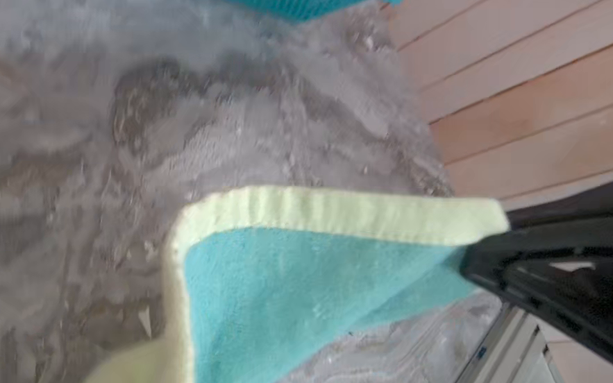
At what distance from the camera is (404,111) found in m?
0.714

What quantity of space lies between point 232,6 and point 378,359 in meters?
0.371

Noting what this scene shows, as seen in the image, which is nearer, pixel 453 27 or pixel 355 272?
pixel 355 272

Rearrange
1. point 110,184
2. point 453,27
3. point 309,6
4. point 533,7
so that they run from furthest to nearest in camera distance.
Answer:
1. point 453,27
2. point 533,7
3. point 309,6
4. point 110,184

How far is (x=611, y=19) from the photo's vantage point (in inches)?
27.46

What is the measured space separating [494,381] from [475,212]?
55.7 cm

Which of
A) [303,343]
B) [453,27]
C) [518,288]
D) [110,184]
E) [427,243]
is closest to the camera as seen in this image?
[303,343]

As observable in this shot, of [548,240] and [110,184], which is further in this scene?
[110,184]

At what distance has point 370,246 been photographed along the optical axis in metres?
0.171

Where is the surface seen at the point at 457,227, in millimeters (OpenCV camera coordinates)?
(50, 12, 189)

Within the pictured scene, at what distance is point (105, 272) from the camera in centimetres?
30.1

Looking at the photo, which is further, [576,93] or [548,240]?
[576,93]

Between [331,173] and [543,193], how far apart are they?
0.382 m

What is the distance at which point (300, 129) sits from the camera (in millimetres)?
519

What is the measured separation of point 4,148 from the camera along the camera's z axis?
26.5 cm

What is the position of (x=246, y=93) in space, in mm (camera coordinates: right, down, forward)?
(-62, -91, 468)

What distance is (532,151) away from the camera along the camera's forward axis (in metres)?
0.776

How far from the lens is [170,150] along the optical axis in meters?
0.374

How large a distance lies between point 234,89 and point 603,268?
0.321 meters

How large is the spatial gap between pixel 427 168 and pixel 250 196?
0.590 meters

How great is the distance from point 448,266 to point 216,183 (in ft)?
0.813

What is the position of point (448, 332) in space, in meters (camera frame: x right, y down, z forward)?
(0.156, 0.158, 0.633)

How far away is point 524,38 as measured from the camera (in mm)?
741
